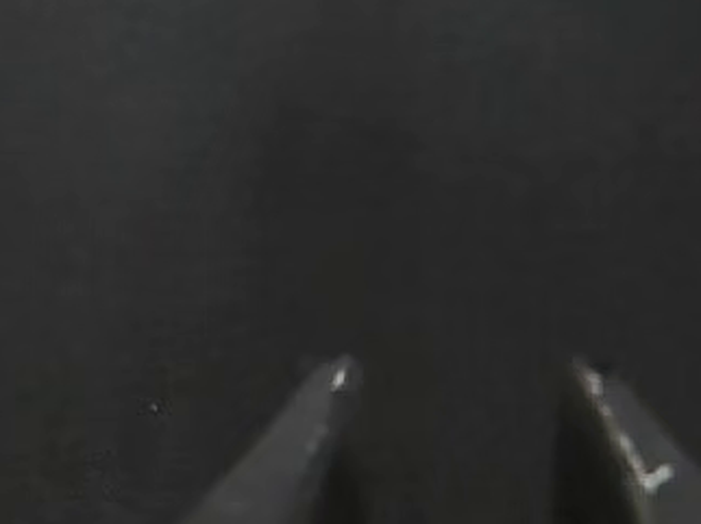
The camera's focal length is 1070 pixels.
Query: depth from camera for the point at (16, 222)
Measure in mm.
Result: 367
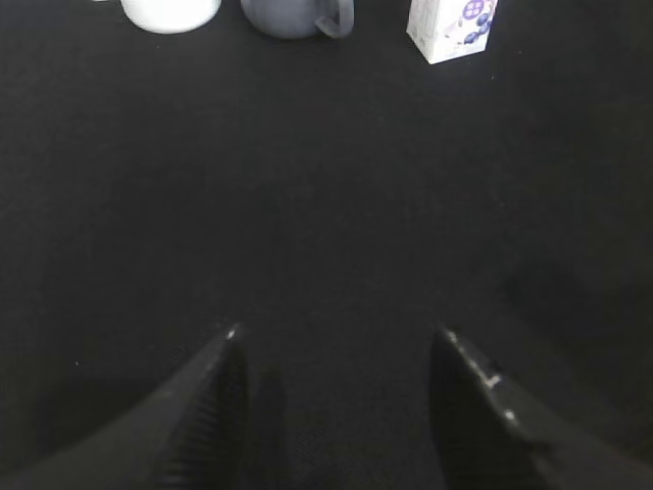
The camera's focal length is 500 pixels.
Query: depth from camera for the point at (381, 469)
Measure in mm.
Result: 250
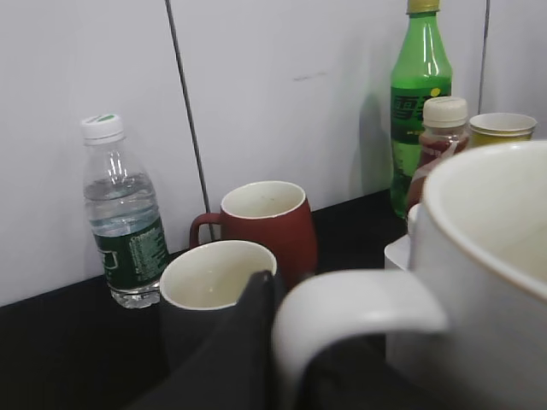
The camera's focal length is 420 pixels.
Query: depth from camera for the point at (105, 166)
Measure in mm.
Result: 343
